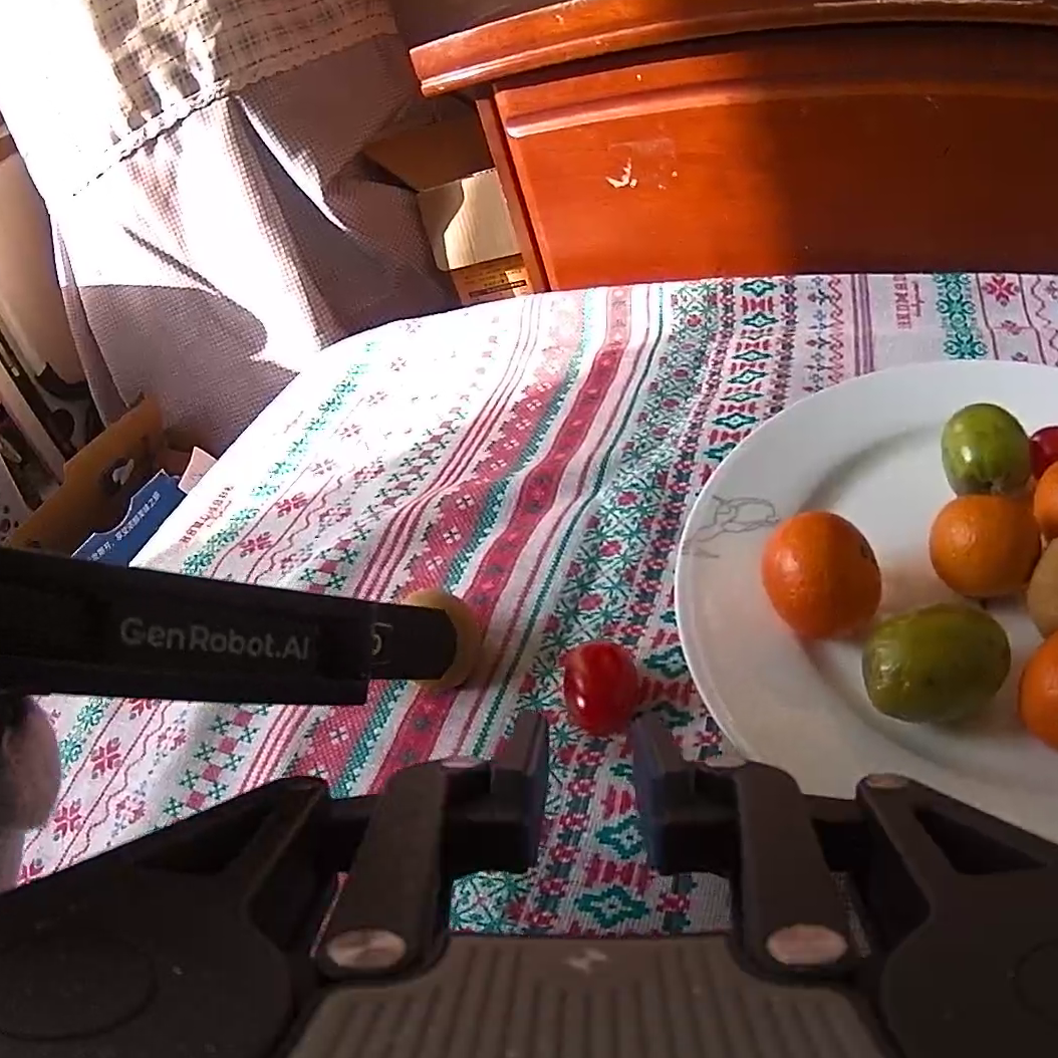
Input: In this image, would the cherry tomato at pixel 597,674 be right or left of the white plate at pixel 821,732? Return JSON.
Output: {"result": "left"}
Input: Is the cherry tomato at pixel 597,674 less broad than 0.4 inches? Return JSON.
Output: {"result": false}
